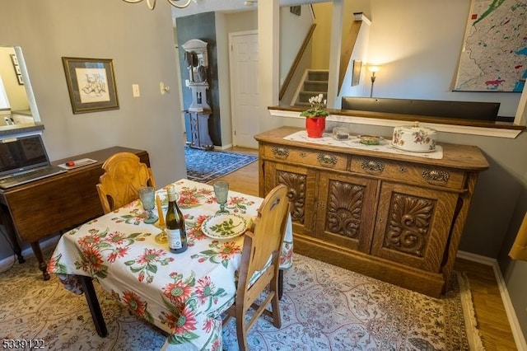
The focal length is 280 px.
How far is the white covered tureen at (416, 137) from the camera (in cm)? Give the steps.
Opposite edges: (392, 137), (436, 137)
Real size ~ 26.8 cm
Size in the image = 436 - 392 = 44 px
Depth = focal length * real size / size in the image = 280 * 26.8 / 44 = 170.5 cm
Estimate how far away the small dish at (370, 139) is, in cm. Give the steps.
Opposite edges: (359, 138), (381, 140)
Real size ~ 15.3 cm
Size in the image = sqrt((381 - 359)**2 + (140 - 138)**2) = 22 px
Depth = focal length * real size / size in the image = 280 * 15.3 / 22 = 194.7 cm
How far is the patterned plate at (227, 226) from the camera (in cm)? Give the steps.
Opposite edges: (200, 226), (248, 226)
Real size ~ 21.6 cm
Size in the image = 248 - 200 = 48 px
Depth = focal length * real size / size in the image = 280 * 21.6 / 48 = 126.0 cm
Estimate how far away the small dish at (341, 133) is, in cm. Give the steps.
Opposite edges: (332, 133), (349, 133)
Real size ~ 12.5 cm
Size in the image = 349 - 332 = 17 px
Depth = focal length * real size / size in the image = 280 * 12.5 / 17 = 205.9 cm
